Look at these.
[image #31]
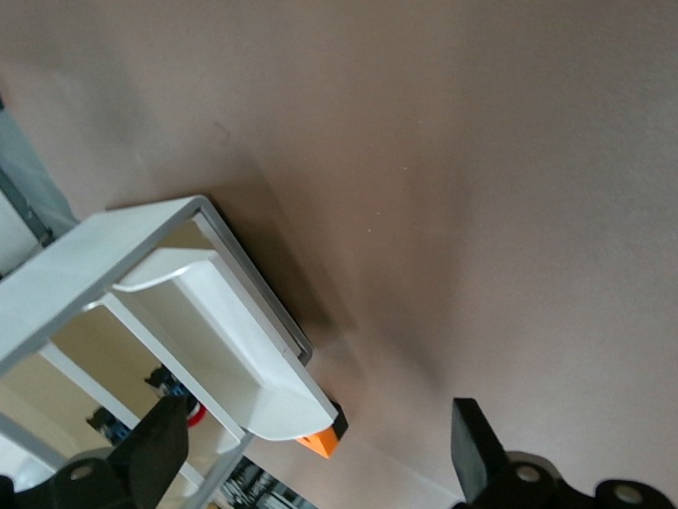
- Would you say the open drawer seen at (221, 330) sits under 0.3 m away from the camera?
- No.
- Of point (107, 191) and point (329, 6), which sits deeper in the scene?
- Point (107, 191).
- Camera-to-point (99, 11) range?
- Approx. 0.427 m.
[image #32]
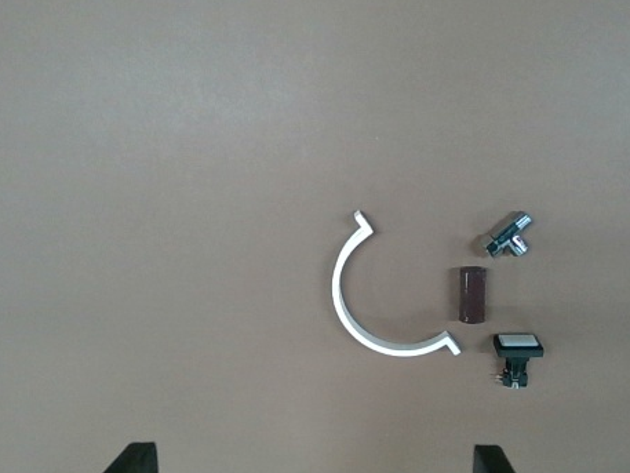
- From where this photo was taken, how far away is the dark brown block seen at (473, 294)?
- Approx. 0.584 m.
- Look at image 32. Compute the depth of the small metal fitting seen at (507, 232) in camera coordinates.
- Approx. 0.577 m.
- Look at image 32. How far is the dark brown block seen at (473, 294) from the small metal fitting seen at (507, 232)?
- Approx. 0.078 m.
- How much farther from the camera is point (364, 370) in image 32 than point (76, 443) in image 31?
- 0.173 m.
